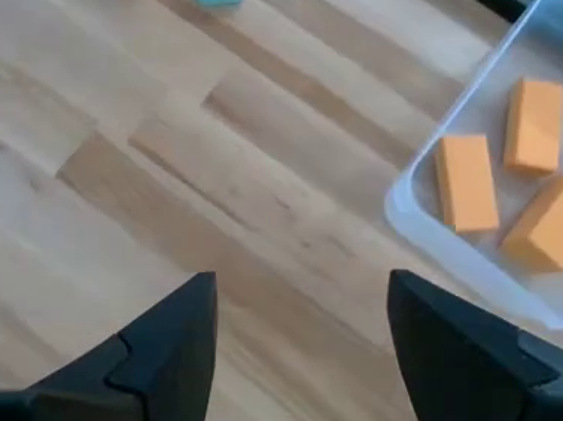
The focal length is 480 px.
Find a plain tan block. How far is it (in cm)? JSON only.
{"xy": [536, 109], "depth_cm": 31.6}
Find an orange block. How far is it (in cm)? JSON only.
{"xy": [559, 220], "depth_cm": 29.0}
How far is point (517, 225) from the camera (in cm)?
30.9
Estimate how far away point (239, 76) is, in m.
0.32
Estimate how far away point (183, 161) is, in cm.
30.7
